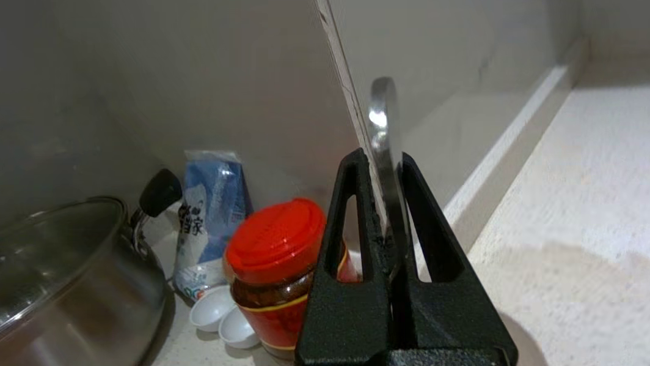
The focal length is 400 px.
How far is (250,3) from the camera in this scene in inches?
10.25

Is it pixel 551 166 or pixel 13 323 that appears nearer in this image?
pixel 13 323

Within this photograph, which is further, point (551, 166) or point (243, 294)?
point (551, 166)

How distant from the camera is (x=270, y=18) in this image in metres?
0.258

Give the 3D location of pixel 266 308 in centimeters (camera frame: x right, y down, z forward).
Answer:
(-3.8, 8.1, 26.0)

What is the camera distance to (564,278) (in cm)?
30.6

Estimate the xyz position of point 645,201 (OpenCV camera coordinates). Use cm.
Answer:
(29.6, 1.7, 34.9)

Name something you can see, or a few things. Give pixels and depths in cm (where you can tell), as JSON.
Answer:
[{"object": "red-lidded jar", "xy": [273, 256], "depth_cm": 25.4}, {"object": "blue packet", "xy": [212, 207], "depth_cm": 41.8}, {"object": "glass lid", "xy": [47, 292]}]

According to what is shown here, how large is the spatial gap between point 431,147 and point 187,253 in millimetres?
272

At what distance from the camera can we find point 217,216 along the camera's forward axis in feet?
1.367

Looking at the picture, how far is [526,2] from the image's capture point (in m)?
0.465

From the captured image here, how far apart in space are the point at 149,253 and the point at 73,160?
0.201m

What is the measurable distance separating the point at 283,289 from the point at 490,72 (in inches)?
12.18

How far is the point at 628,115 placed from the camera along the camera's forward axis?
48.4cm

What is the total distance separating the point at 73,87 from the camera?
1.734 feet

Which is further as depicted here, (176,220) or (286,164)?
(176,220)

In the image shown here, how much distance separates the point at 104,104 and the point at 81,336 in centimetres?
31.1

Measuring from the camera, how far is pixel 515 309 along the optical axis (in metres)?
0.297
